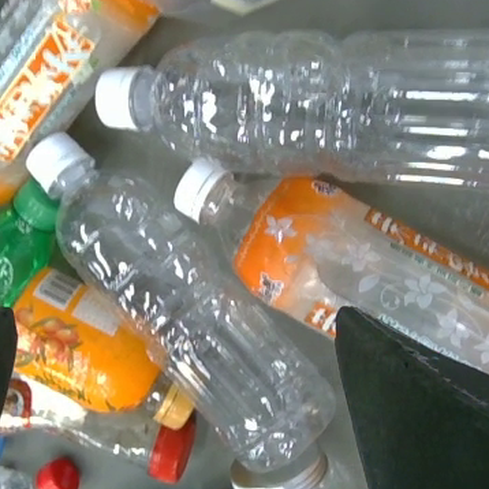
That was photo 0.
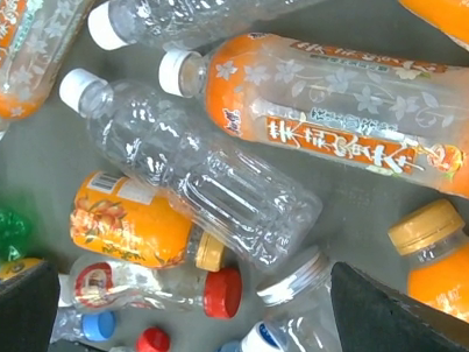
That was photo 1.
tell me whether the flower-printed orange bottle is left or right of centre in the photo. right
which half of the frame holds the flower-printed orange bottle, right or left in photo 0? left
